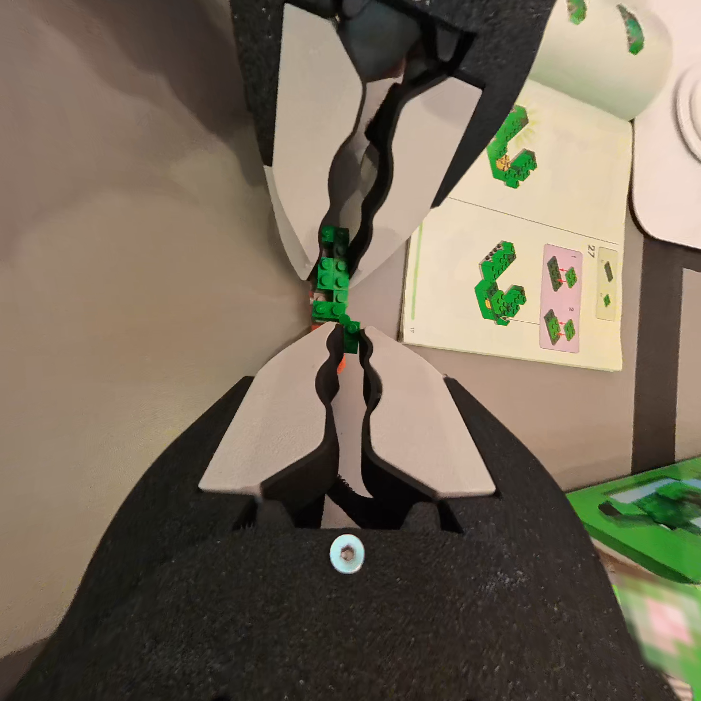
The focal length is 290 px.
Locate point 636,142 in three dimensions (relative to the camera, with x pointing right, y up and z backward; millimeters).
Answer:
(224, 162, -230)

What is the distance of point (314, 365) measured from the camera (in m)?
0.10

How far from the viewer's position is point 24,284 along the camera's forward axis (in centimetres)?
13.1

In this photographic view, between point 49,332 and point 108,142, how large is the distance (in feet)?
0.31

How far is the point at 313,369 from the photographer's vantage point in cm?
9.7

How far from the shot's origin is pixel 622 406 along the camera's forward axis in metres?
0.22

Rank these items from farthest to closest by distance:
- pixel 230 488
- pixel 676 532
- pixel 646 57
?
1. pixel 646 57
2. pixel 676 532
3. pixel 230 488

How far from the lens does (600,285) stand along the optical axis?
0.717ft

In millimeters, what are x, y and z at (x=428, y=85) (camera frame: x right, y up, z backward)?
(26, 87, -97)

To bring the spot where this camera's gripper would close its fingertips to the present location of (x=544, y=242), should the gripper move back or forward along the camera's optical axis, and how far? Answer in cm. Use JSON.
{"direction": "forward", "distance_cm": 6.3}

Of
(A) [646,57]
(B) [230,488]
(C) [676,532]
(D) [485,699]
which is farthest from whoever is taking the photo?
(A) [646,57]

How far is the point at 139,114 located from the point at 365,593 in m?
0.21

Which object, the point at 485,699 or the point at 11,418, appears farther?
the point at 11,418

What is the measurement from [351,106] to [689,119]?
1.080 feet

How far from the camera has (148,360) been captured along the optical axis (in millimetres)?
143

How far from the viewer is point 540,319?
8.01 inches

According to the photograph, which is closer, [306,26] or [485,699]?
[485,699]

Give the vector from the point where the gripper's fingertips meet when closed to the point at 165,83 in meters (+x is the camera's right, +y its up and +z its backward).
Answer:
(-0.093, 0.125, -0.005)

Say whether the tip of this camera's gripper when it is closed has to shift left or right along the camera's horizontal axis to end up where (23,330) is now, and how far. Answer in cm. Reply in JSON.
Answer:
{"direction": "left", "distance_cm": 14.5}

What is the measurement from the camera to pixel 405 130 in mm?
104

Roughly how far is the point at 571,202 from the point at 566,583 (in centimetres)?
25.3

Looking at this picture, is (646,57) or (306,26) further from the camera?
(646,57)

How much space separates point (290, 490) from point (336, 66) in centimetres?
12.1

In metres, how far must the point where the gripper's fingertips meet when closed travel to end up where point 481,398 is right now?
0.11

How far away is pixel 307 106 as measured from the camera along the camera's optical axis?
3.75 inches

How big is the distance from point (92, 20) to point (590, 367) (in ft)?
1.15

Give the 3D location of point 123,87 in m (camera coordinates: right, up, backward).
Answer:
(-0.111, 0.128, -0.144)
